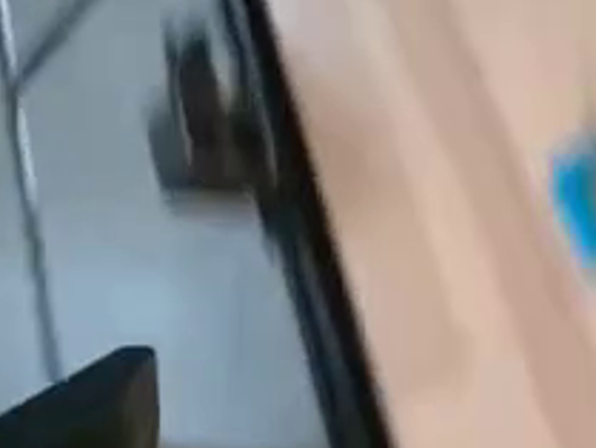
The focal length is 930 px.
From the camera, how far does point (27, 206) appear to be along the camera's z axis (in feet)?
7.886

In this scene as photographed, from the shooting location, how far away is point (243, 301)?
1.706 meters

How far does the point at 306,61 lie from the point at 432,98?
0.078 m

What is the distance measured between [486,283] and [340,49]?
0.128 meters

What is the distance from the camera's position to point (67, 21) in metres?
2.333

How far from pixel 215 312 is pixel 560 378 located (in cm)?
149.3

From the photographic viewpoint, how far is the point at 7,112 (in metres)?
2.537

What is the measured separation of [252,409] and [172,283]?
0.351 meters

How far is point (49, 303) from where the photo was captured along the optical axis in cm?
226.1

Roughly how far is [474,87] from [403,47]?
0.043 m

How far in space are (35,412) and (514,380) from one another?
0.825ft

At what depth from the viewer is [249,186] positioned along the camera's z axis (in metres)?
0.388

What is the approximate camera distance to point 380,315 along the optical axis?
1.198 ft

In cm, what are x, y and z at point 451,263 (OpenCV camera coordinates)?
(5.7, 1.5, 34.0)

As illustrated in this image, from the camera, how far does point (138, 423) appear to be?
98 millimetres

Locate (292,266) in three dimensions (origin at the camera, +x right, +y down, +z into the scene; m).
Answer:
(-0.002, 0.018, 0.398)

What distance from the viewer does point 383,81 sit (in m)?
0.376

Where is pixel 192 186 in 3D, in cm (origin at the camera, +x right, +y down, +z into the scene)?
(-4.2, -1.5, 37.6)
